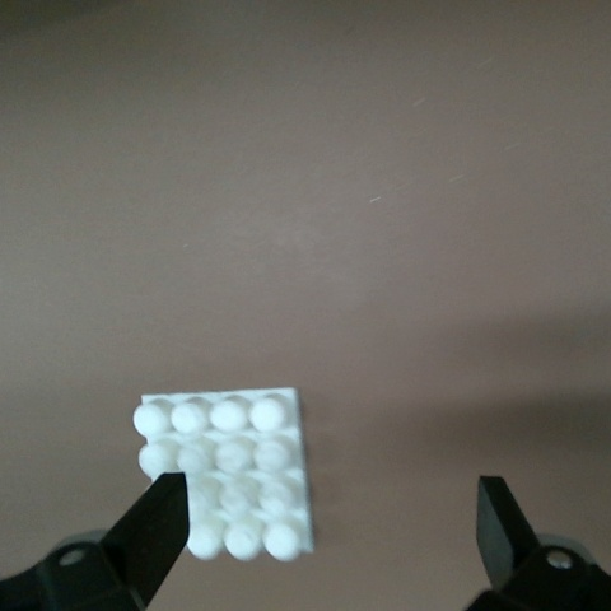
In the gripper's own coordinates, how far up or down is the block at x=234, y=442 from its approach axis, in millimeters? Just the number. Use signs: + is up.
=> -63
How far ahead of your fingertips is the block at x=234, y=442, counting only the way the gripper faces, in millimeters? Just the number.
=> 195
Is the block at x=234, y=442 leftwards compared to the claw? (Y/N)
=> Y.
